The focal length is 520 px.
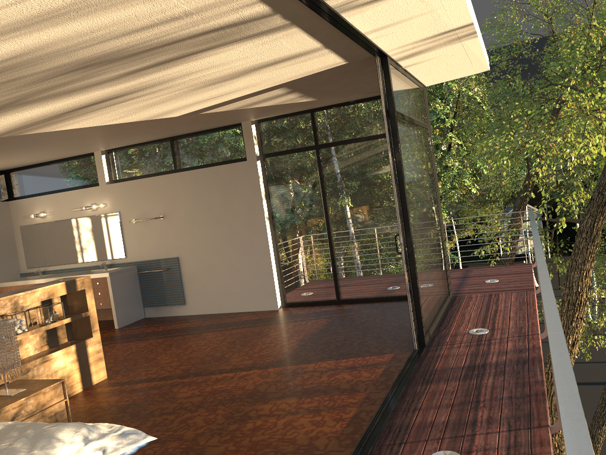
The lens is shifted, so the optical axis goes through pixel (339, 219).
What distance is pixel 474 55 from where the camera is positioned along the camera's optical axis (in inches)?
214

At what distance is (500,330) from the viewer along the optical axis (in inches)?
183

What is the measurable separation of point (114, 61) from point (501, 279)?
17.5 ft

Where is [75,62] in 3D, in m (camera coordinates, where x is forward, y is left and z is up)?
(2.82, 1.42, 0.85)

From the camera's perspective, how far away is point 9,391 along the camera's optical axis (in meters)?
3.68

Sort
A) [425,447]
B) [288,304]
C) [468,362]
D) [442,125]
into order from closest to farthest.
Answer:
1. [425,447]
2. [468,362]
3. [288,304]
4. [442,125]

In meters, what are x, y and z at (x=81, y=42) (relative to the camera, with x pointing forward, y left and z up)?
(2.62, 1.29, 0.88)

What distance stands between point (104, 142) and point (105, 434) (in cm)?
449

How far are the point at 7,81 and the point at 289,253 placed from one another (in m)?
4.34

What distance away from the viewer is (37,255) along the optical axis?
8105 mm

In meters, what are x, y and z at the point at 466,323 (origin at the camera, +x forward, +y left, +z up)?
(5.01, -1.22, -0.99)

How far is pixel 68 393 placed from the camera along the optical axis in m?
4.46

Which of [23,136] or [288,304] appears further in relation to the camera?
[288,304]

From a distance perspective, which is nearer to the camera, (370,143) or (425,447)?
(425,447)

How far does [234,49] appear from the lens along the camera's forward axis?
10.8 ft

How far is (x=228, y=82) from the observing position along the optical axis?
392 centimetres

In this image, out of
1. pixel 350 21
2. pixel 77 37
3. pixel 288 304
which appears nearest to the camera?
pixel 77 37

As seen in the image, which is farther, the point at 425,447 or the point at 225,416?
the point at 225,416

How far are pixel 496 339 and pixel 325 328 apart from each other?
1886 mm

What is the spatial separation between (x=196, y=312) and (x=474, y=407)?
4961mm

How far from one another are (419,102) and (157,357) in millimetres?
3816

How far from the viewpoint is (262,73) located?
12.9ft

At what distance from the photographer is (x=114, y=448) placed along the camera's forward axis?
227 cm
